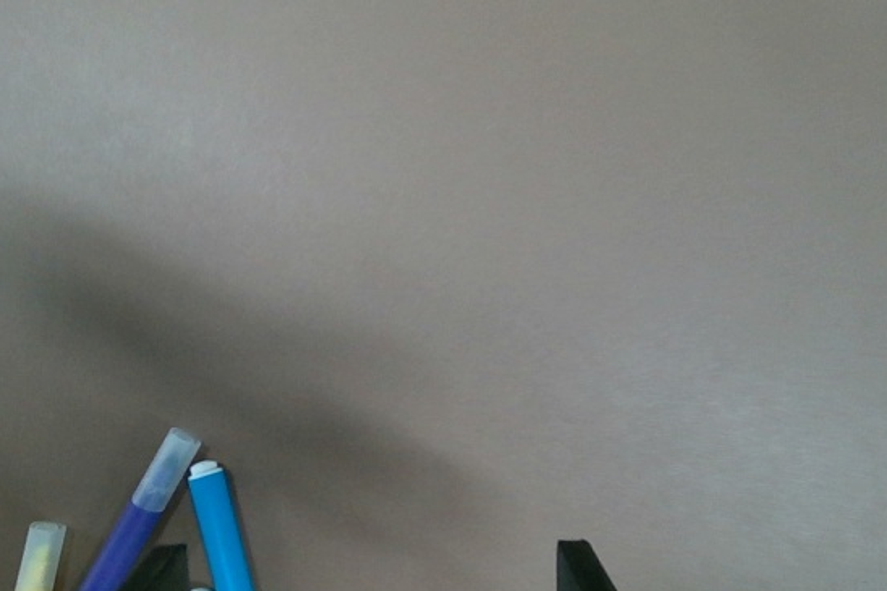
Q: Which way, right or left, is the correct direction to pan the camera to centre the blue marker seen at 214,510?
A: left
Q: Where would the purple marker seen at 117,557 land, top or bottom, once the image is given a quarter-turn clockwise?
A: top
Q: Would someone who claims the blue marker seen at 214,510 lies left of the image centre be mistaken?
A: no
